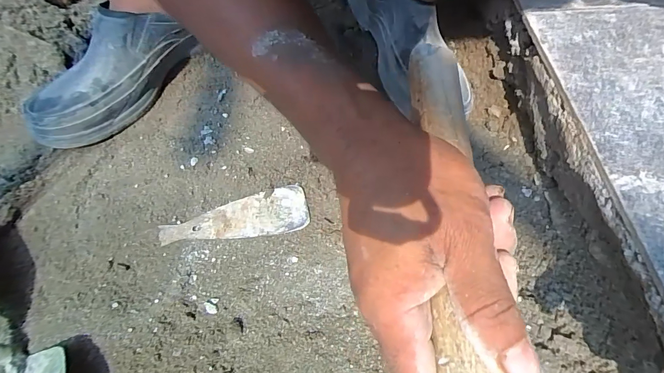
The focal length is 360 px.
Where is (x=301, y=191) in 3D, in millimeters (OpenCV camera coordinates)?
(-30, 5, 351)

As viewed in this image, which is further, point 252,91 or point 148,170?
point 252,91

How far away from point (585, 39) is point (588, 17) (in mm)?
38

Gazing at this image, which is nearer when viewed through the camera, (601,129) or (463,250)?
(463,250)

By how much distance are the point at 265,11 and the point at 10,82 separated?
455 millimetres

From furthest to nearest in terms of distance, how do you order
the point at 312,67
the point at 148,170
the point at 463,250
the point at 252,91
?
the point at 252,91 > the point at 148,170 > the point at 312,67 > the point at 463,250

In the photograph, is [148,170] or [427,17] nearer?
[148,170]

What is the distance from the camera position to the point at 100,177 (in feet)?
1.22

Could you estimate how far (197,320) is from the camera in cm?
29.6

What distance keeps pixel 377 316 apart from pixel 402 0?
384mm

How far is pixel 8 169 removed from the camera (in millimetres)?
400

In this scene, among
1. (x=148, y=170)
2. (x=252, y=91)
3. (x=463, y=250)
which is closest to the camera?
(x=463, y=250)

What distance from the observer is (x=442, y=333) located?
147mm

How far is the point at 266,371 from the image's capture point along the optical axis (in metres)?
0.28

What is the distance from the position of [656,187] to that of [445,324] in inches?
8.80

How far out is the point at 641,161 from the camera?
0.27 meters

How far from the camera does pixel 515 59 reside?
1.357 feet

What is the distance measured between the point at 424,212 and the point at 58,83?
18.02 inches

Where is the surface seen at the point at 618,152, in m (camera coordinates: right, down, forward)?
(0.219, -0.026, 0.274)

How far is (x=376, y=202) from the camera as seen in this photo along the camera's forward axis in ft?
0.48

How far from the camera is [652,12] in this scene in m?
0.36

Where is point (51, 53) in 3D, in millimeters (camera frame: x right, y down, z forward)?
(-340, -160, 435)

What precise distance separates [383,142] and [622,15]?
0.37 meters
